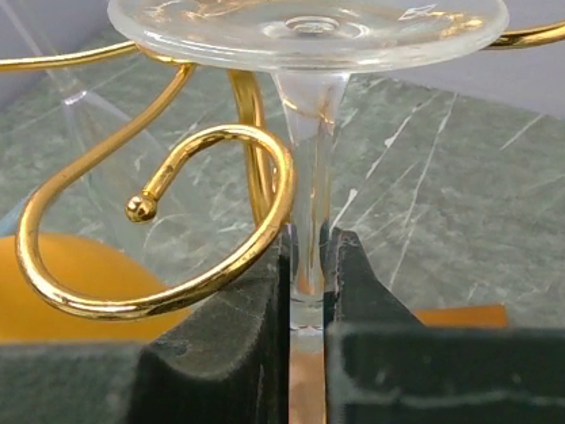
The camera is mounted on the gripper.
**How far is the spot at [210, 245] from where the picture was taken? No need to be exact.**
From the lens, the spot at [210, 245] is about 556 millimeters away.

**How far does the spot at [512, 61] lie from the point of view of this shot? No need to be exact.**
The distance between the lens and the spot at [512, 61] is 543 millimeters.

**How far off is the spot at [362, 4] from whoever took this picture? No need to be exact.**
From where the picture was taken, the spot at [362, 4] is about 109 millimeters away.

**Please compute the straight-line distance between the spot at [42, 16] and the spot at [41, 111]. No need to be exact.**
Between the spot at [42, 16] and the spot at [41, 111], the distance is 151 millimeters.

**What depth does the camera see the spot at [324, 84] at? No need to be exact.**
The spot at [324, 84] sits 101 millimeters from the camera.

